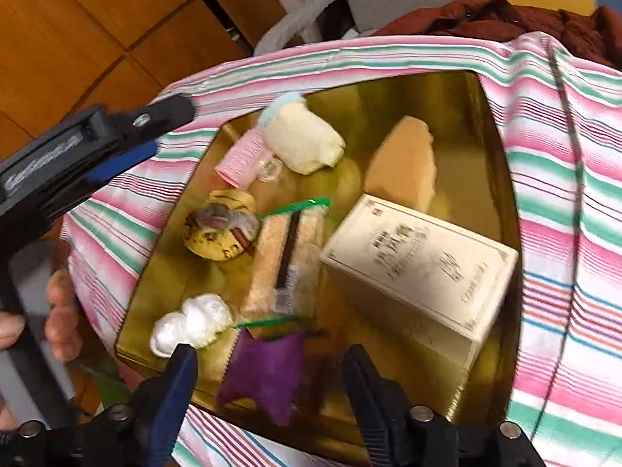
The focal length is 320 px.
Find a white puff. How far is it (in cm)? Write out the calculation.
Location: (192, 323)
Endpoints: (177, 310), (203, 348)
Apparent size = √((203 − 177)² + (348 − 310)²) = 46 px
Physical size ≈ 3.5 cm
Depth = focal length × physical size / apparent size = 320 × 3.5 / 46 = 24.3 cm
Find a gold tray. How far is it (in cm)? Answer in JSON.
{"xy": [498, 147], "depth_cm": 15.3}
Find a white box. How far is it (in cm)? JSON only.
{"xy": [420, 266], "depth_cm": 13.7}
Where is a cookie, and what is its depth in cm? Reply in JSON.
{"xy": [221, 230], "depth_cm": 25.4}
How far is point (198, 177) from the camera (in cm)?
31.0
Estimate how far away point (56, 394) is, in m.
0.132
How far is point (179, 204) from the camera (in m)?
0.294
